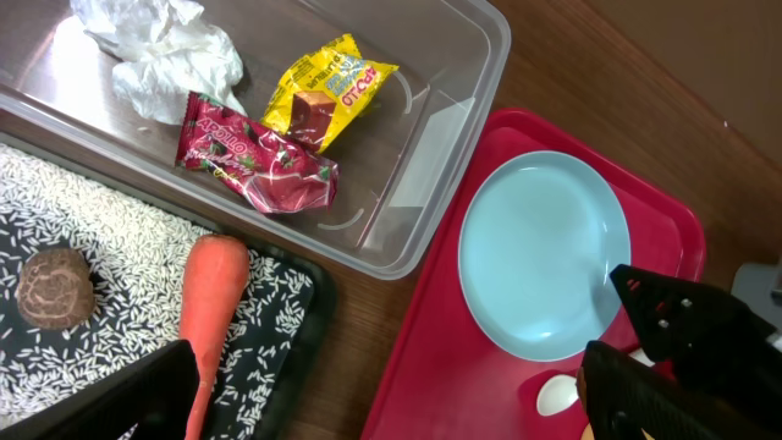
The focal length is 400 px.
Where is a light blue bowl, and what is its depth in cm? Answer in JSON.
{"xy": [544, 242], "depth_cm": 37.0}
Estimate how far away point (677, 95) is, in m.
0.437
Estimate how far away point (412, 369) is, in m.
0.326
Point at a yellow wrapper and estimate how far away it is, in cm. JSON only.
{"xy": [332, 81], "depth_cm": 27.6}
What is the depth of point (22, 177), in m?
0.246
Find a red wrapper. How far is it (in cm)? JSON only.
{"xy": [284, 177], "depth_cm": 26.1}
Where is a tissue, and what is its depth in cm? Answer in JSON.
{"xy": [177, 54], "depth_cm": 24.6}
